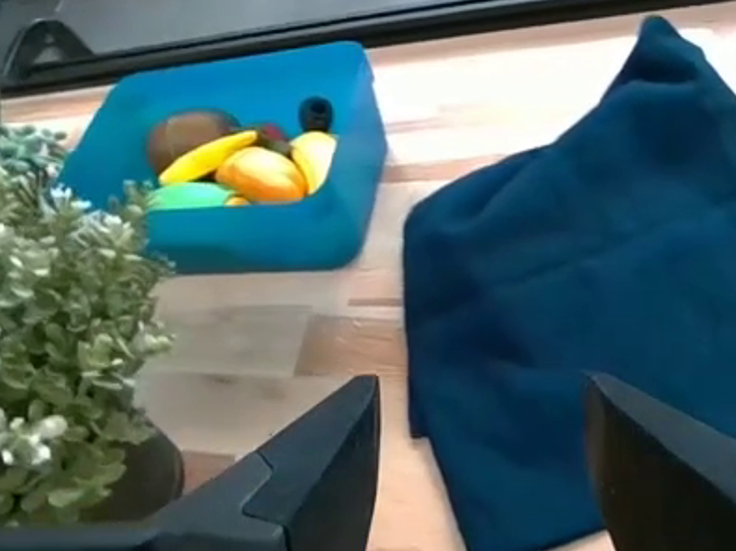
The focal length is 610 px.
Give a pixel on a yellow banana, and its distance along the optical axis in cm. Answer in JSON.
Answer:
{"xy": [207, 159], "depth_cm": 39.3}

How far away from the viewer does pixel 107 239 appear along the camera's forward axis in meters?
0.22

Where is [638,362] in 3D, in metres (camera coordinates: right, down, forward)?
(0.121, 0.039, 0.259)

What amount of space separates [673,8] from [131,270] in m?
0.37

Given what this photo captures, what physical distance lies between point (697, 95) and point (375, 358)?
0.716 ft

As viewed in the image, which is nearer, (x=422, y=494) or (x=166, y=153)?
(x=422, y=494)

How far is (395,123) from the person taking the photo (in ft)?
1.36

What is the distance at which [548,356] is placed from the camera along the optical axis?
27.2 cm

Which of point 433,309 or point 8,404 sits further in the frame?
point 433,309

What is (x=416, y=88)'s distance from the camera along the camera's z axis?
0.43 metres

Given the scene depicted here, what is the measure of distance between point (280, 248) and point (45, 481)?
18.5 centimetres

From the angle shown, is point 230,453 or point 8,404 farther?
point 230,453

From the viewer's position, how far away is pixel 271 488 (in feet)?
0.21

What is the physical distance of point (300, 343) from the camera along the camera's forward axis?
13.29 inches

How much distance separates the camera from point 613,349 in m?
0.27

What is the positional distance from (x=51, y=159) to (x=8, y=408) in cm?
31.0

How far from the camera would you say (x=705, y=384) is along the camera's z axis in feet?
0.80

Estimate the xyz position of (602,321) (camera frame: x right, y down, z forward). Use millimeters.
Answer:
(110, 21, 273)
